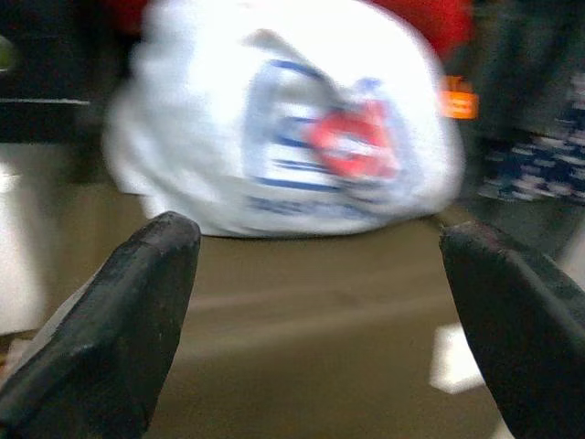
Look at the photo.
Of the surface at 398,172 and the surface at 192,256, the one sitting further away is the surface at 398,172.
The distance separating the surface at 339,150 and the bag @ 292,138 is roughly 0.041 m.
The camera sees the bag @ 292,138 at a depth of 0.307 m.
The surface at 191,211 lies at roughly 0.334 m from the camera.
By my estimate, the surface at 221,373 is 0.229 m from the camera.
